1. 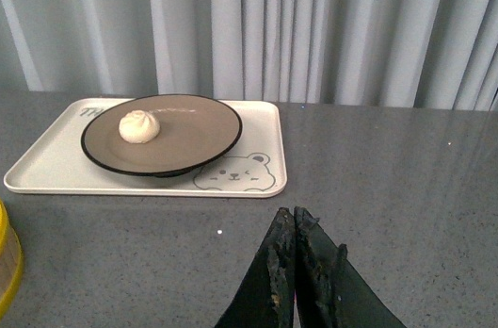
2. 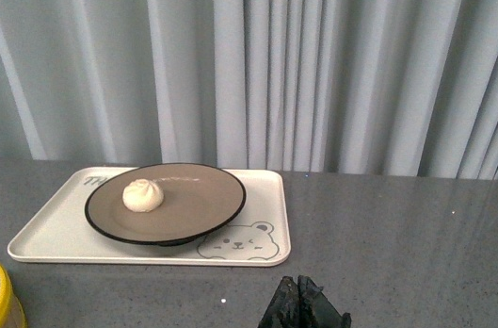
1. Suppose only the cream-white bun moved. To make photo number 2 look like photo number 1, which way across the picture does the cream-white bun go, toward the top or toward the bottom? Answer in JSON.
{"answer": "toward the top"}
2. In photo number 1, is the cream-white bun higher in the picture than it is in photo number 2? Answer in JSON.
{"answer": "yes"}
